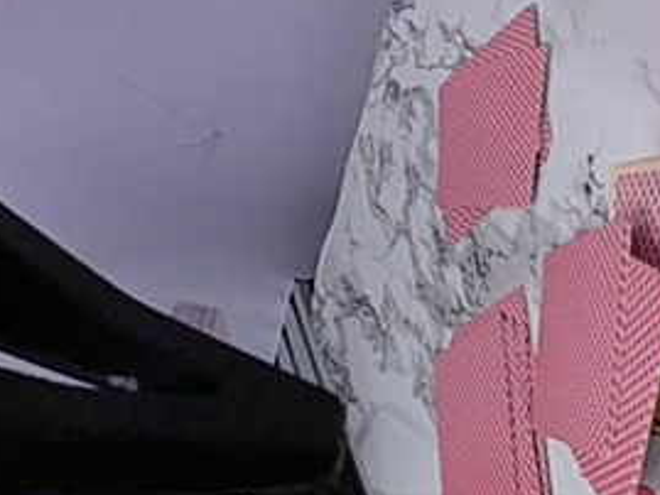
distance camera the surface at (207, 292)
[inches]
24.7 inches, roughly.

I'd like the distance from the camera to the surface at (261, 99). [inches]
Depth: 21.8 inches.

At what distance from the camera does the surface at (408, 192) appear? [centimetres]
Estimated at 43.6 centimetres.

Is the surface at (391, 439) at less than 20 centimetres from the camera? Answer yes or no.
no

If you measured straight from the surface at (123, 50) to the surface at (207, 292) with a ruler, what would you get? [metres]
Looks like 0.196 metres.

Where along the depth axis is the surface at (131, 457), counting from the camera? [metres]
Close to 0.083 metres.

